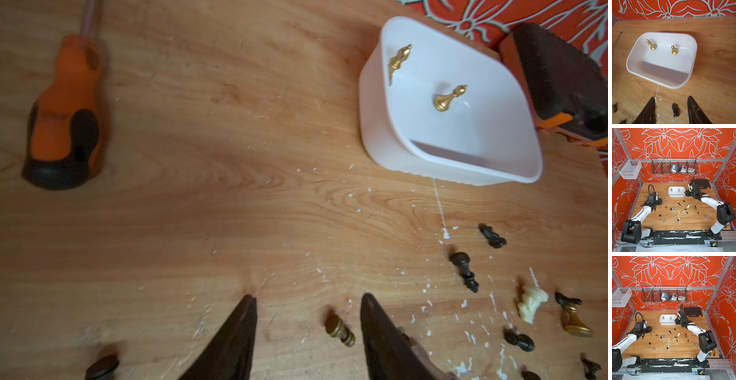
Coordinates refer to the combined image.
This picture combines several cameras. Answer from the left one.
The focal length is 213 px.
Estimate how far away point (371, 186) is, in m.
0.246
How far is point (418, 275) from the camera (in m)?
0.238
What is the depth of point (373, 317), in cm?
7.8
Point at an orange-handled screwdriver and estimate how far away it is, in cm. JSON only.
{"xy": [66, 112], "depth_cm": 13.8}
